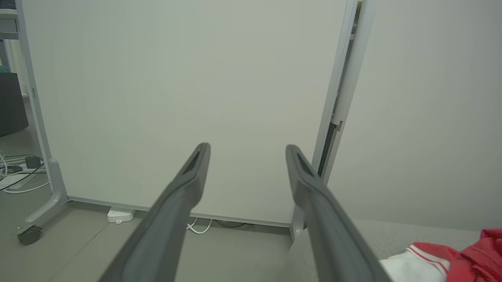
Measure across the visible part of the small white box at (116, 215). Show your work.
Actual size ≈ 9.9 cm
Endpoints: (107, 214), (132, 217)
Size in pixels = sqrt((132 - 107)^2 + (217 - 214)^2) = 25 px
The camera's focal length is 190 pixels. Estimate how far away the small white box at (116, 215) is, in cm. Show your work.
Depth = focal length * actual size / size in pixels = 190 * 9.9 / 25 = 75.2 cm
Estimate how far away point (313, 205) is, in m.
0.073
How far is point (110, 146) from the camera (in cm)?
67.0
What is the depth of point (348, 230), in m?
0.061
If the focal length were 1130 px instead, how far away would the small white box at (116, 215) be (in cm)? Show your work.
Depth = focal length * actual size / size in pixels = 1130 * 9.9 / 25 = 447.5 cm
